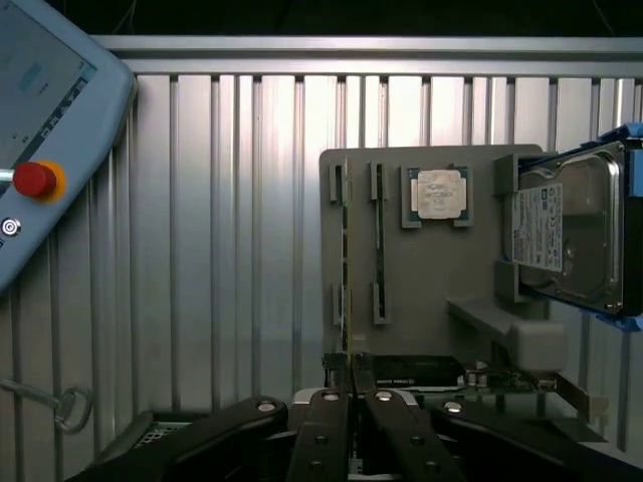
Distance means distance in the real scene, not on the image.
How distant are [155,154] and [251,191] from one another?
99 mm

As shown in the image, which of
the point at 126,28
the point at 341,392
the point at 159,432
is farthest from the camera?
the point at 126,28

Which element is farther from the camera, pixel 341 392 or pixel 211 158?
pixel 211 158

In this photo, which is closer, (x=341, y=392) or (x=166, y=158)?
(x=341, y=392)

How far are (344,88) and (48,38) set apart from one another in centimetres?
26.4

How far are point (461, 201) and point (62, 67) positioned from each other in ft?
1.22

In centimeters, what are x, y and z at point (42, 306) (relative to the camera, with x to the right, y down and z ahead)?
(-27.1, 5.9, 38.2)

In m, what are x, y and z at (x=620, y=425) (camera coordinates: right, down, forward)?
(0.290, 0.174, 0.379)

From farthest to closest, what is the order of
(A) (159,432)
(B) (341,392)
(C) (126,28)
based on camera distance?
(C) (126,28)
(A) (159,432)
(B) (341,392)

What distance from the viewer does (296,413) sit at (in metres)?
0.11

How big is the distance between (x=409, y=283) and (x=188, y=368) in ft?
0.74

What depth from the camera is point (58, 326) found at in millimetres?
383

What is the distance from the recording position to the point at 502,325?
26.2 centimetres

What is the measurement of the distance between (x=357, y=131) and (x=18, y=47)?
0.31 metres

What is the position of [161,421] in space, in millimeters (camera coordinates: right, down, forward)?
(-151, 166, 372)

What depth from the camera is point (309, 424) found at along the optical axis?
0.303 ft

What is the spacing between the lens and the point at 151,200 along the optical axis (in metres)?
0.38

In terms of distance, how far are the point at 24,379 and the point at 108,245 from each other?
0.518ft

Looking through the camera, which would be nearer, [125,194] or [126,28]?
[125,194]

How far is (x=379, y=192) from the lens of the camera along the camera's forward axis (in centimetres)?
34.8

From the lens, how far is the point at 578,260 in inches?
10.00

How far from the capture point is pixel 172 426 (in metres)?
0.37

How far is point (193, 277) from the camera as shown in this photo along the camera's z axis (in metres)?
0.38
